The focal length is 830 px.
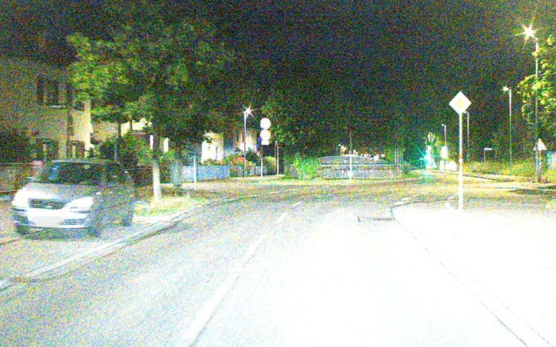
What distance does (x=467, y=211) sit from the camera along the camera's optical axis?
20.1m

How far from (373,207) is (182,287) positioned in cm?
1401

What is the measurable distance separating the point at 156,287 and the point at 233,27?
24427 millimetres

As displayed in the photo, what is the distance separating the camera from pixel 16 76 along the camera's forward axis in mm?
39178

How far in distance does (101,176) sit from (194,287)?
914 cm

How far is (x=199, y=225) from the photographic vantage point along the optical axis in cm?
1897

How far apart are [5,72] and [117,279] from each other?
31053 mm

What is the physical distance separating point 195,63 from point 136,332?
18492 mm

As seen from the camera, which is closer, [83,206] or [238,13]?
[83,206]

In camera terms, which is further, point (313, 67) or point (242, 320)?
point (313, 67)

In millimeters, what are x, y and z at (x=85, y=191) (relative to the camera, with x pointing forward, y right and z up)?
(16433, -3723, -335)

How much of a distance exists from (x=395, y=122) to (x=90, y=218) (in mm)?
56376

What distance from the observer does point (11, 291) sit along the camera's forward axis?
1010 centimetres

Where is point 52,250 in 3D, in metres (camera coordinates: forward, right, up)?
(14.11, -3.72, -1.20)

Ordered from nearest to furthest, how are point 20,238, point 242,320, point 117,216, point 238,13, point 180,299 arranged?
point 242,320 → point 180,299 → point 20,238 → point 117,216 → point 238,13

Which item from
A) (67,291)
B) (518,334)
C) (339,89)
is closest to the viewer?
(518,334)

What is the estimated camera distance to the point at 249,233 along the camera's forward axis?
16.1 m

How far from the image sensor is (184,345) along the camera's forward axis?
6.61 meters

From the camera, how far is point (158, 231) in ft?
58.6

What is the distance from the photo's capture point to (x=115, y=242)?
15.7 m

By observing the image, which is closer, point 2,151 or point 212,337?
point 212,337

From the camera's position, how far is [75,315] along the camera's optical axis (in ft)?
27.0

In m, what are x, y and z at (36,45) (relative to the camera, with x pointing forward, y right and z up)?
(43.40, -12.31, 6.28)
